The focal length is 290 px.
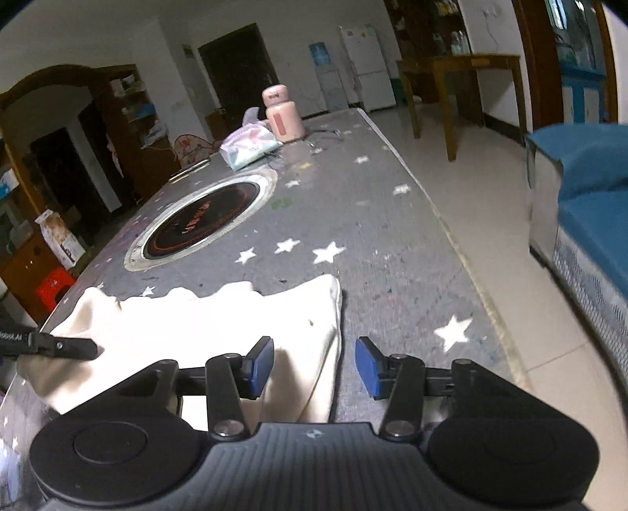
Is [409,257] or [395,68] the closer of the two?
[409,257]

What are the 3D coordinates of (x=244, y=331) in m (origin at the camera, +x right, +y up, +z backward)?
(-0.043, -0.037, -0.175)

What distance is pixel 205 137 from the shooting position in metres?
3.616

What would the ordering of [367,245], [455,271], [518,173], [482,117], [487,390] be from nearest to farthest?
[487,390]
[455,271]
[367,245]
[518,173]
[482,117]

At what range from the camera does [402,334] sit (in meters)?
0.171

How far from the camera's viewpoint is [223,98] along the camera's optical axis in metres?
3.975

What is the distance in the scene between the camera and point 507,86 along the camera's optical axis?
5.202 feet

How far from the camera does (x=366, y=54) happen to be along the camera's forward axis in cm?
324.1

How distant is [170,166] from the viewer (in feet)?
11.574

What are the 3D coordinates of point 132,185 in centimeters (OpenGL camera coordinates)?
(-242.9, 116.2, -325.4)

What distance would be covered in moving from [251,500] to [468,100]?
3275mm

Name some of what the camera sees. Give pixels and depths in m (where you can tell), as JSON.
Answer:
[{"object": "blue sofa", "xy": [589, 204]}, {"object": "garment", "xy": [220, 318], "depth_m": 0.189}]

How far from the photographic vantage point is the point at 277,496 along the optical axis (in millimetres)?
37

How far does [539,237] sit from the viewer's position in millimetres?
858

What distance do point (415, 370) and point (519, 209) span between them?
1.585 m

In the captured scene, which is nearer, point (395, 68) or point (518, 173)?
point (518, 173)

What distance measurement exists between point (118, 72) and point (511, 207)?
439.1 cm

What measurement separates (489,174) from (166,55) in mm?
4152
